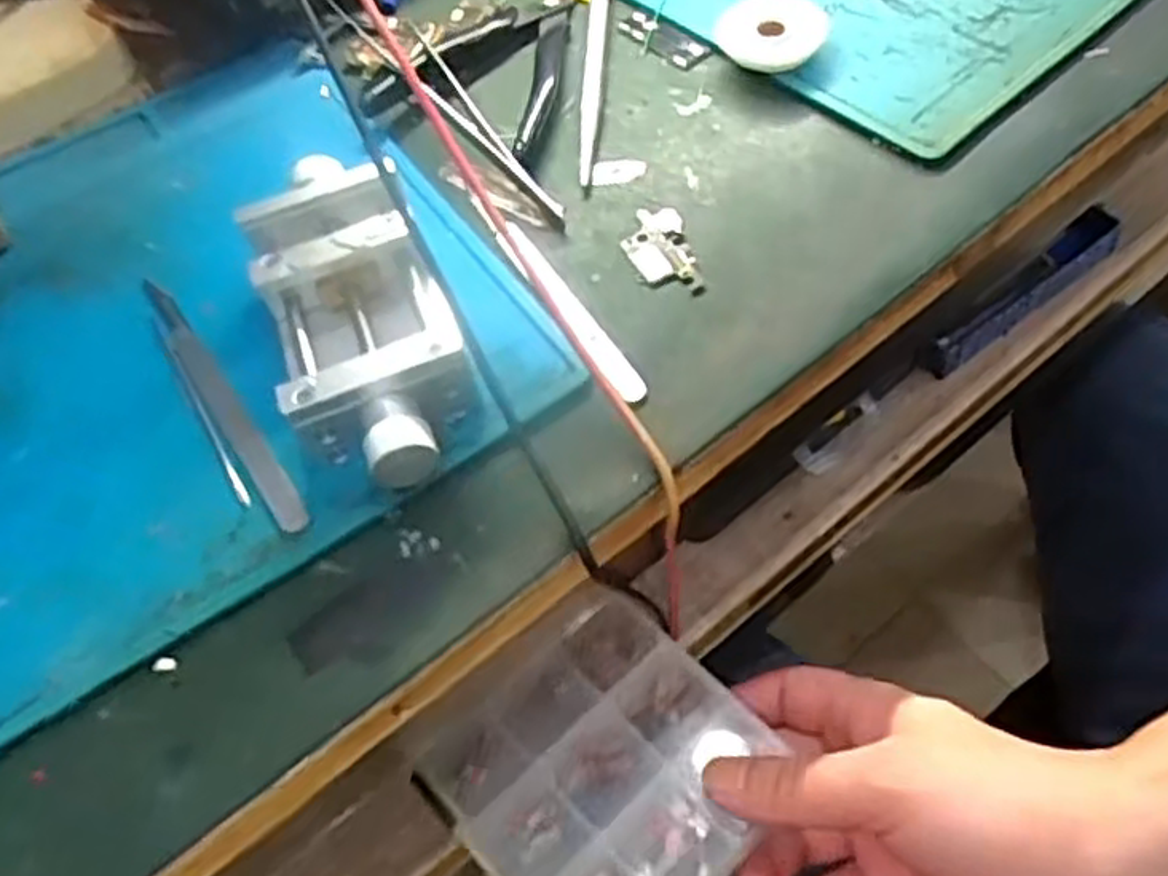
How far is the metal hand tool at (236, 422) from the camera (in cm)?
34.3
